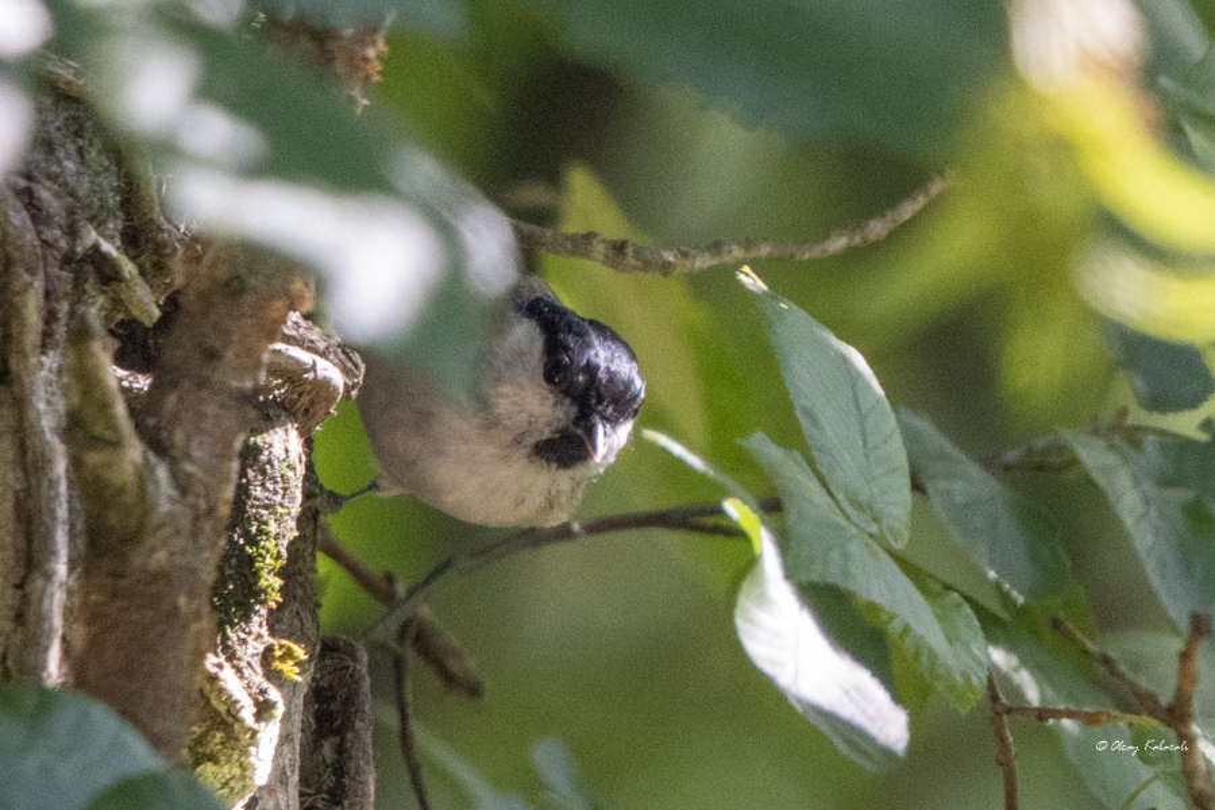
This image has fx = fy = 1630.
Give me the width of the small bird, please.
From the image, the width of the small bird is estimated at 5.2 cm.
